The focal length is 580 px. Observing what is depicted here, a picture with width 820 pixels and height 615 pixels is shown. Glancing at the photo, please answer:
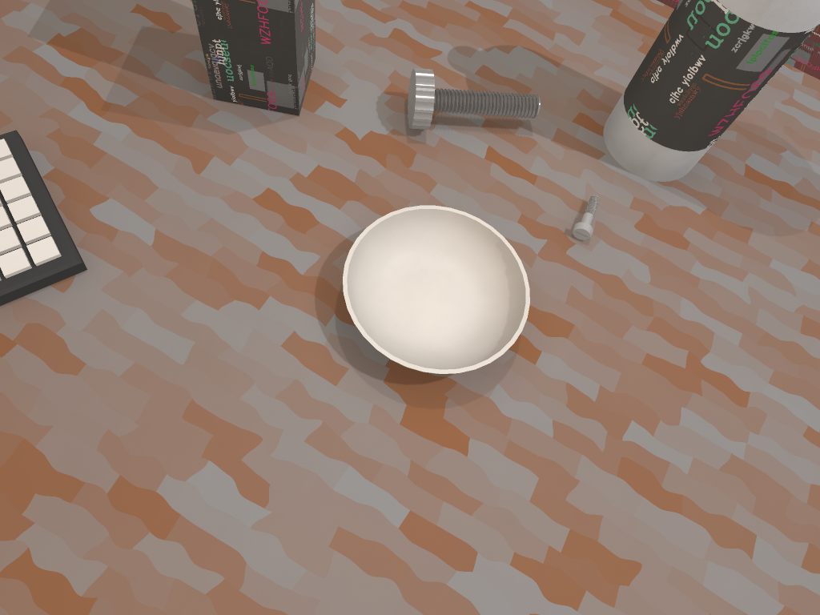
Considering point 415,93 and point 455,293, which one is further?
point 415,93

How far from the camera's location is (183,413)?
1.223 ft

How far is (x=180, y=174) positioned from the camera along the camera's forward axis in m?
0.451

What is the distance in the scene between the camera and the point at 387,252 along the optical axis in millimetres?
433

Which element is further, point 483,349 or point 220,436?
point 483,349

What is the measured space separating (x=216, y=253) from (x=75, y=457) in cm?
16.2

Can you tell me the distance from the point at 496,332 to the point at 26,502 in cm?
30.9

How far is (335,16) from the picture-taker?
1.808ft

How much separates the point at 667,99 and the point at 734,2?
0.083 metres

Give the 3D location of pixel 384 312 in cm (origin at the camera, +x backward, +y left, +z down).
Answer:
(-41.8, 1.8, 0.4)

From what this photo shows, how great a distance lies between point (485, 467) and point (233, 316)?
0.201m

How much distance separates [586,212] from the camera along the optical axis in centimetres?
47.7

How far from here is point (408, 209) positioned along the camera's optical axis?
428 millimetres

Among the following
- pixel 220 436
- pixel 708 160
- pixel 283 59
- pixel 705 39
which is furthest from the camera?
pixel 708 160

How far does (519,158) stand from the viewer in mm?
506

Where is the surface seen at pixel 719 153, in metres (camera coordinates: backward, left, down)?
(-0.542, -0.288, -0.144)

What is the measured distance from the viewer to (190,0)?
0.534 m
